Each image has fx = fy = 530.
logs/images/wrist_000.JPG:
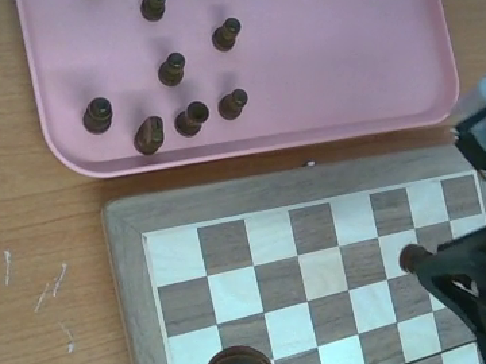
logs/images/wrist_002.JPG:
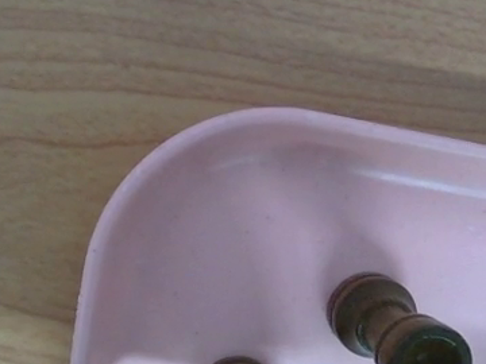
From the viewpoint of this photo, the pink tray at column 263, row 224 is 10.5 centimetres away.
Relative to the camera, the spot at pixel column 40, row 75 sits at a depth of 10.3 centimetres.
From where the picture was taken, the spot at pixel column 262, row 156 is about 10.4 centimetres away.
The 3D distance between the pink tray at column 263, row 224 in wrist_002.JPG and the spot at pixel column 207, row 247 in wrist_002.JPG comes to 1.2 centimetres.
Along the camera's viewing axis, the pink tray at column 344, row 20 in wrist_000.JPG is 40.3 centimetres out.
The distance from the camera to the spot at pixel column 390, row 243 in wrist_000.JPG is 36.0 centimetres.
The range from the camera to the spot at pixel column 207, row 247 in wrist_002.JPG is 10.4 centimetres.
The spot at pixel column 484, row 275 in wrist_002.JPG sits 11.0 centimetres from the camera.
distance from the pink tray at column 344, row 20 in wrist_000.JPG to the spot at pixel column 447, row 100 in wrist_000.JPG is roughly 10.1 centimetres
